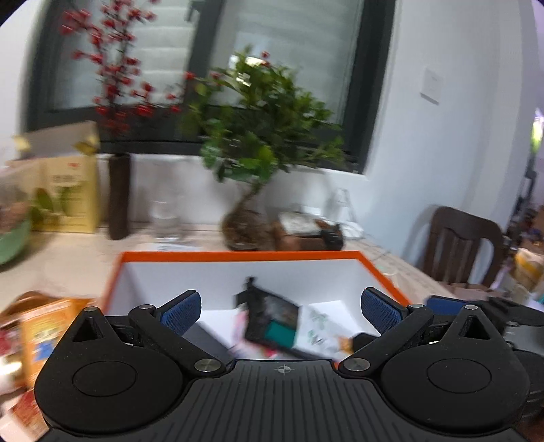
Range to the spot at pixel <120, 63> (centimetres)? Format: JSON
=> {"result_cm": 25.1}
At what distance from the camera does the spot at pixel <226, 75> appear (centimetres)? Format: JSON
=> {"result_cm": 31.2}
Length of the straight line joining the spot at pixel <382, 24> and the spot at pixel <226, 75> (centimetres)? Format: JSON
=> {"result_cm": 48.9}
Distance of the spot at pixel <120, 63> relative to the spot at pixel <434, 231> (centimetres)? Format: JSON
=> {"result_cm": 89.9}
What's the distance to the spot at pixel <344, 34> from the camera position (centimetres)? Format: JSON
=> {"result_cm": 54.3}
Is the spot at pixel <382, 24> set back farther from the camera than the spot at pixel <436, 216>? Format: JSON
=> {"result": false}
